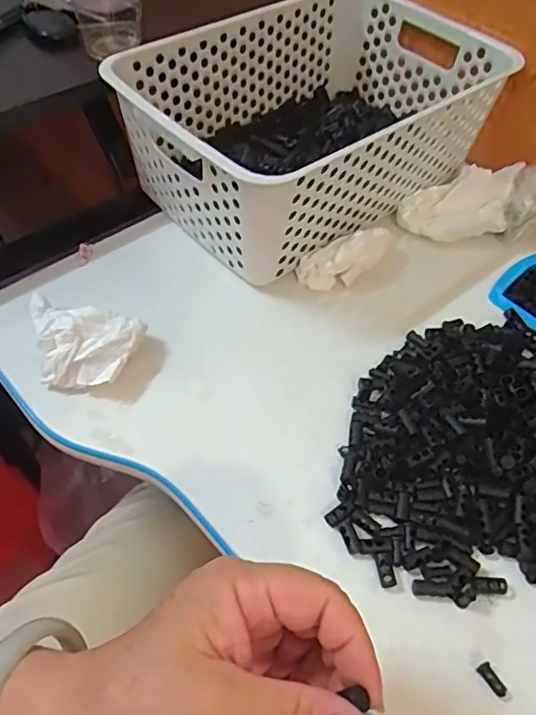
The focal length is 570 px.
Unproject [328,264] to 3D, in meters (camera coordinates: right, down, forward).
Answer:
(0.049, -0.074, 0.456)

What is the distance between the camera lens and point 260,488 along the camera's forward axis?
358mm

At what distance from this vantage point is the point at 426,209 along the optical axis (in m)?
0.522

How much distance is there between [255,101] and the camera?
576mm

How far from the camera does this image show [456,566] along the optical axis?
0.327 meters

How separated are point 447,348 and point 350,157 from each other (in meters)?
0.152

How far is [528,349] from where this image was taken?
1.409 ft

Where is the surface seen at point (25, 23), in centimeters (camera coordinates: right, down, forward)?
(-21.4, -29.4, 49.9)

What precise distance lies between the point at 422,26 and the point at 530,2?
3.80 inches

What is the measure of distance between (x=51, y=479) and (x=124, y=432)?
58.5cm

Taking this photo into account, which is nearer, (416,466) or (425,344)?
(416,466)

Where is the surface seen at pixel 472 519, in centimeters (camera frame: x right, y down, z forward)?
(12.3, 9.8, 34.1)

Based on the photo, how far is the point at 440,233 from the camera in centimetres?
51.6

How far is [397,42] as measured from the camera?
58.5 centimetres

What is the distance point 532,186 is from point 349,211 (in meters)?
0.176

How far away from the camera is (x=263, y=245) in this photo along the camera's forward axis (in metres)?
0.427

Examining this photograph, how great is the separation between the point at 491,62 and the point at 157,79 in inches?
11.85

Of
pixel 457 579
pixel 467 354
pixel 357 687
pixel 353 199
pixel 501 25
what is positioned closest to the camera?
pixel 357 687

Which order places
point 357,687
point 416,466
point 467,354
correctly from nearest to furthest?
point 357,687, point 416,466, point 467,354

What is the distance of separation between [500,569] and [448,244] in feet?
0.952

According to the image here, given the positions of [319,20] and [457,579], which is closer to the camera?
[457,579]

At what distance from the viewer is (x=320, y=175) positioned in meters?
0.394

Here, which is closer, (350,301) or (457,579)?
(457,579)
